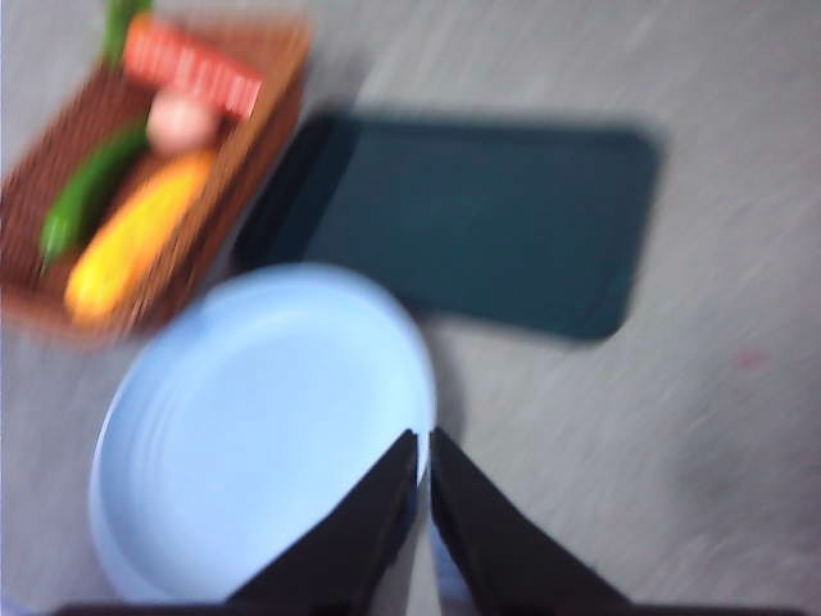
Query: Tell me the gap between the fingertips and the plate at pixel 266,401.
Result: 0.248 m.
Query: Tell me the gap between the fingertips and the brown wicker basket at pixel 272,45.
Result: 0.429 m.
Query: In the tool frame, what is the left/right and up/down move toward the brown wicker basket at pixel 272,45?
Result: 0.118 m to the left, 0.098 m up.
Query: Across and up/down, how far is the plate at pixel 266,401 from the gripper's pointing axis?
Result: 0.094 m to the left, 0.109 m down.
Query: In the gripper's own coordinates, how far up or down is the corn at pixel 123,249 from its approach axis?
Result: 0.029 m down.
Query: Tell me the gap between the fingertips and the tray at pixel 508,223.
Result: 0.267 m.
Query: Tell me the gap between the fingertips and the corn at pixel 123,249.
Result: 0.323 m.
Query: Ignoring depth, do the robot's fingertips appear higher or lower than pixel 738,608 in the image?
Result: Higher.
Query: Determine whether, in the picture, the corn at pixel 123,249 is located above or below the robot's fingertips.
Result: Above.
